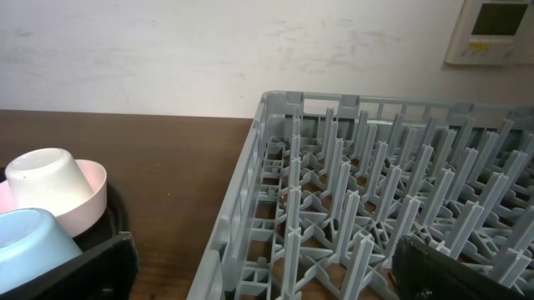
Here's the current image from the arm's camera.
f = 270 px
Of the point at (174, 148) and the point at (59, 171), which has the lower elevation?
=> The point at (174, 148) is lower.
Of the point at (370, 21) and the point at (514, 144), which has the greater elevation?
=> It's the point at (370, 21).
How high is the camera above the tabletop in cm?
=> It's 25.2 cm up.
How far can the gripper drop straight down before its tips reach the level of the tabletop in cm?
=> I'd estimate 17.4 cm.
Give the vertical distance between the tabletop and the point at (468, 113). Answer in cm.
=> It's 9.1 cm up.
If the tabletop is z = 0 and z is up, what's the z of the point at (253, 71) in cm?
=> Its height is 10.6 cm.
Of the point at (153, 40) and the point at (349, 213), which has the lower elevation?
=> It's the point at (349, 213).
